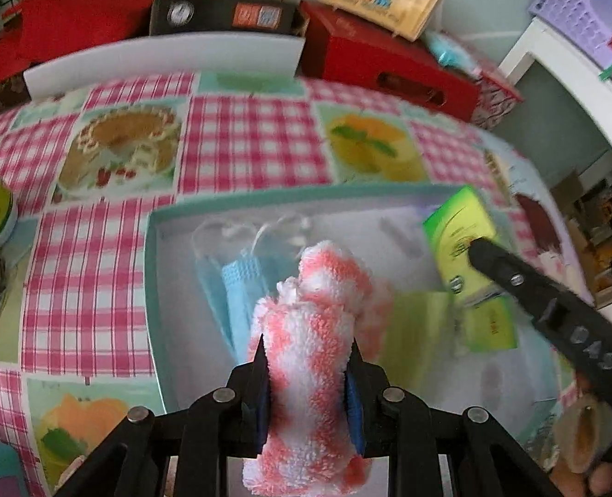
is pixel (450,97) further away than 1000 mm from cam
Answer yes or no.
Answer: No
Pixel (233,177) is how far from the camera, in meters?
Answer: 0.204
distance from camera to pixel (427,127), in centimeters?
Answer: 31.6
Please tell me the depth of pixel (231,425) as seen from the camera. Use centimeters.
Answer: 6.6
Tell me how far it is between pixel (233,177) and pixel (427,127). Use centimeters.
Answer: 25.8
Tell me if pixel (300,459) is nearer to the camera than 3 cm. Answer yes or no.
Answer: No
